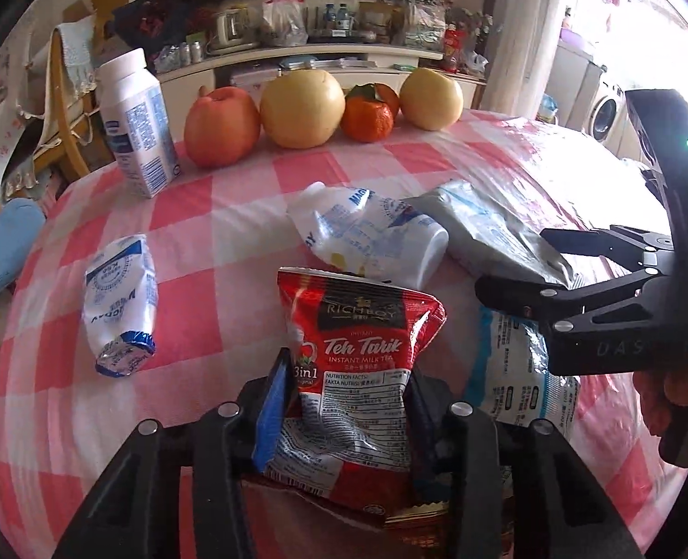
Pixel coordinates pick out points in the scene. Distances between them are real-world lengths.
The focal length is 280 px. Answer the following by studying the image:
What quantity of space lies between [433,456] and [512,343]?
0.241 ft

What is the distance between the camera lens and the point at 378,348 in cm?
10.9

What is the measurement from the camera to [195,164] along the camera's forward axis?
0.743 feet

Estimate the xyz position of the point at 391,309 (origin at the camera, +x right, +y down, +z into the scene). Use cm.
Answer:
(2.0, 1.3, 12.0)

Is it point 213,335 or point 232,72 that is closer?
point 213,335

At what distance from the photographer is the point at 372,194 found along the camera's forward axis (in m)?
0.174

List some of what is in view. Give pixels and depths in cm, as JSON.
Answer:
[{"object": "crushed small white pouch", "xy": [117, 302], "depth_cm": 11.7}, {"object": "apple", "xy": [221, 125], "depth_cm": 19.6}, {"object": "milk bottle", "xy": [135, 123], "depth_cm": 15.2}]

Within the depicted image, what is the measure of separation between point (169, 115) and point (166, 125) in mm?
1125

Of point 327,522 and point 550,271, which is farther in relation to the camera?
point 550,271

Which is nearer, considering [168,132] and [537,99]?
[168,132]

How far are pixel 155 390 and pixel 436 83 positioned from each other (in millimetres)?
369

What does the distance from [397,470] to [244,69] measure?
138.5 cm

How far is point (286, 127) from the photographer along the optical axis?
0.222 meters

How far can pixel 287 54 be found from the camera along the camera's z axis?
913 mm

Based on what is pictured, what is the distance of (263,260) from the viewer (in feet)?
0.545

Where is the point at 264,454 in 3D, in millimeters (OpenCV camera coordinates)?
(-23, 50, 68)

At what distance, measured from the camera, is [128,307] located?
0.115m

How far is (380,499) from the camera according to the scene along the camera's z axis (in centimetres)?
7.9
